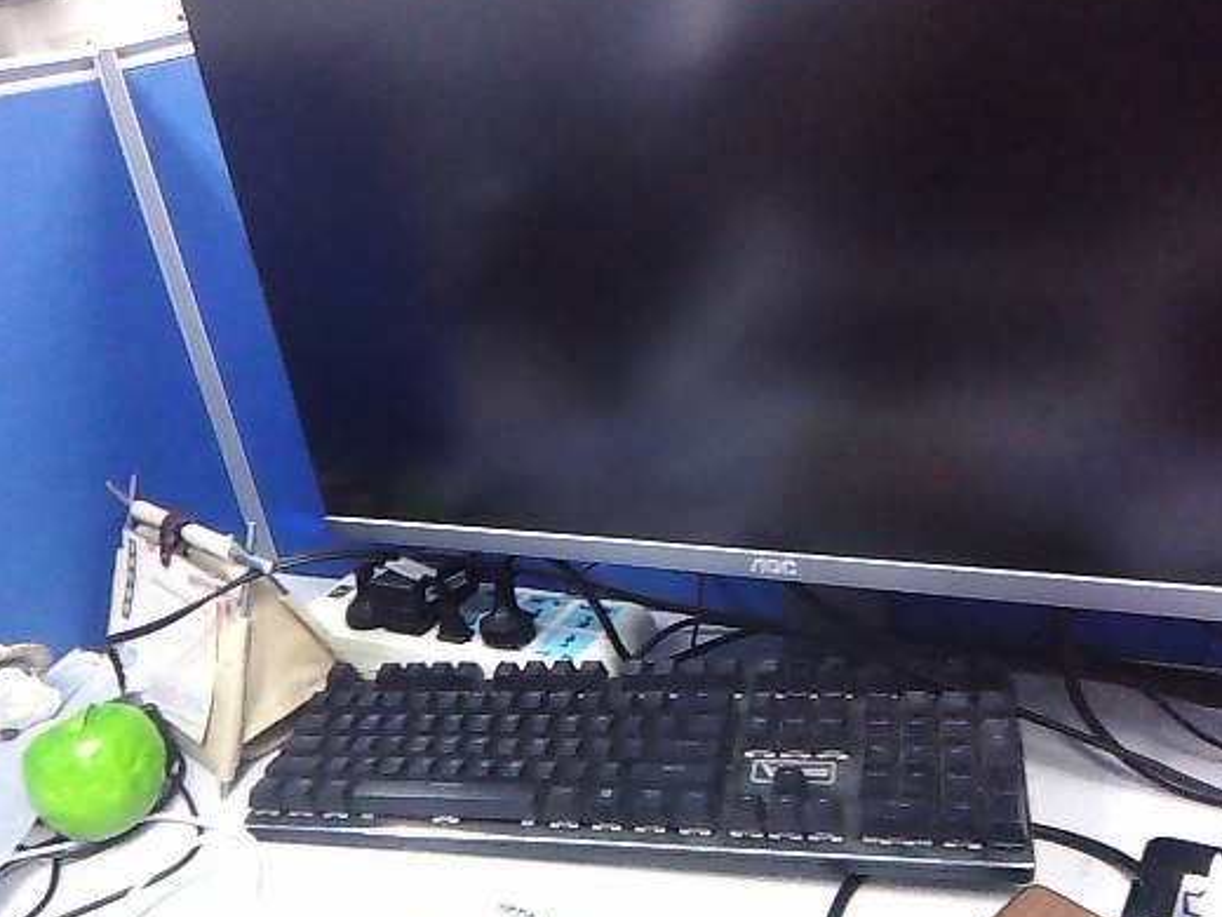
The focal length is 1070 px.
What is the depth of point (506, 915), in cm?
52.0
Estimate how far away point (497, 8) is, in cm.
47.8
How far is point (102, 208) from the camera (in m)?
0.826
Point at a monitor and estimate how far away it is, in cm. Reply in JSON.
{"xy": [814, 273], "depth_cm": 46.6}
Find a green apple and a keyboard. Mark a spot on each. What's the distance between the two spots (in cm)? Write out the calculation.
Green apple: at (92, 772), depth ≈ 63.6 cm
Keyboard: at (830, 767), depth ≈ 55.7 cm
Offset across the image ≈ 41.6 cm
Depth offset = 63.6 − 55.7 = 7.9 cm
Distance = √(offset across the image² + depth offset²) = √(41.6² + 7.9²) = 42.3 cm
